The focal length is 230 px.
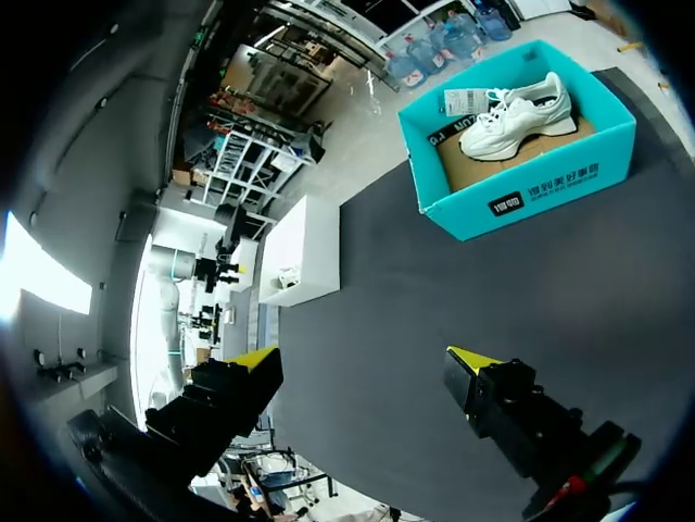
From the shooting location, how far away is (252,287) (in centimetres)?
149.0

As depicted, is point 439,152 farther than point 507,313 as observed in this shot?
Yes

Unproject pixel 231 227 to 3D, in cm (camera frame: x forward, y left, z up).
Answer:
(324.3, 215.8, 65.5)

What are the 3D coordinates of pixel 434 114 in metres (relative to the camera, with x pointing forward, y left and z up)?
(0.425, -0.164, 0.355)

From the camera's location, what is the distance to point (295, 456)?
1484 mm

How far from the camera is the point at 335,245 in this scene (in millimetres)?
737

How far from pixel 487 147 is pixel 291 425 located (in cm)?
116.2

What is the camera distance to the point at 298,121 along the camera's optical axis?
3.05m

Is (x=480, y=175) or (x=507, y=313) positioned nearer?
(x=507, y=313)

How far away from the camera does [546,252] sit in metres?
0.30

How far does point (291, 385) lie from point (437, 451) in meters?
0.67

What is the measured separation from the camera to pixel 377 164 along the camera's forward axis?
2022 mm

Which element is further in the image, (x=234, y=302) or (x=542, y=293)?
(x=234, y=302)

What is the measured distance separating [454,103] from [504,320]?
1.529 ft

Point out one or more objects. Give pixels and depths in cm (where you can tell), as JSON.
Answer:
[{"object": "teal cardboard shoebox", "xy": [521, 190], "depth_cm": 26.7}, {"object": "white lace-up sneaker", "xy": [520, 109]}]

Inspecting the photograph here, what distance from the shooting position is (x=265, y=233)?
3984 millimetres

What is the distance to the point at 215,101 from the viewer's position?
195.8cm

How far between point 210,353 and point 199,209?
3.01m
